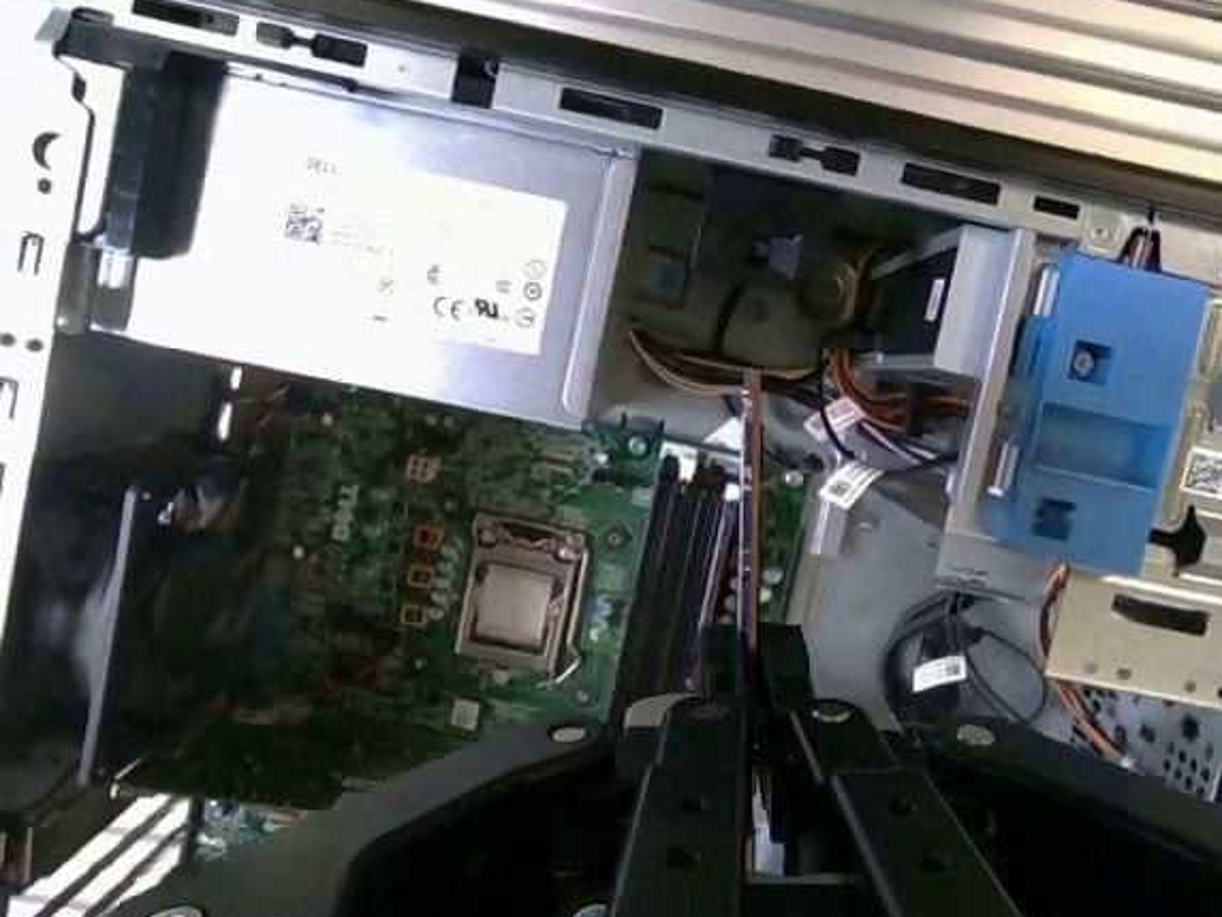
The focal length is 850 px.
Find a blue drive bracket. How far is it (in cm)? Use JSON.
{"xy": [1103, 364], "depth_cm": 22.9}
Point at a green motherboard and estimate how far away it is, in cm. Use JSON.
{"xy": [453, 554], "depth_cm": 38.2}
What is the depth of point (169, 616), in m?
0.273
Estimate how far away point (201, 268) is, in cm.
23.2
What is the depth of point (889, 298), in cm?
30.5
